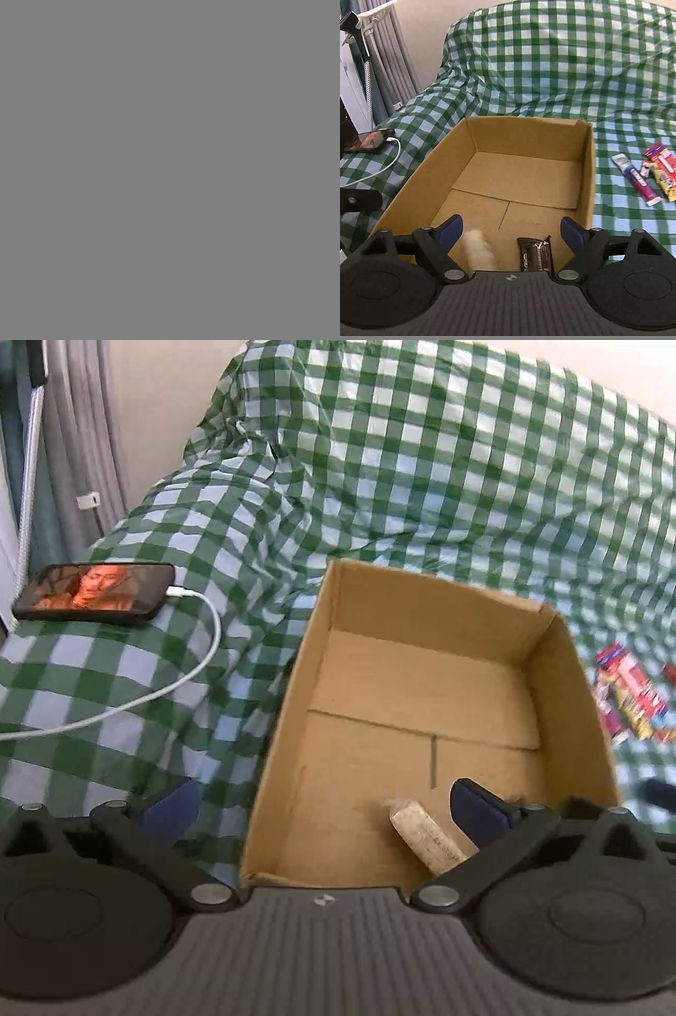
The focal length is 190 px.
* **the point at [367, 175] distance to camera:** 31.4 centimeters
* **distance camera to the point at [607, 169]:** 40.6 centimeters
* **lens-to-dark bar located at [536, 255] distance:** 25.2 centimeters
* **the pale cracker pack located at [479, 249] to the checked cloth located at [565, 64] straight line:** 57.0 centimeters
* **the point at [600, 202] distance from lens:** 34.7 centimeters
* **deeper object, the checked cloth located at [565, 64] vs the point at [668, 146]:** the checked cloth located at [565, 64]
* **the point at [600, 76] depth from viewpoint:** 50.8 centimeters
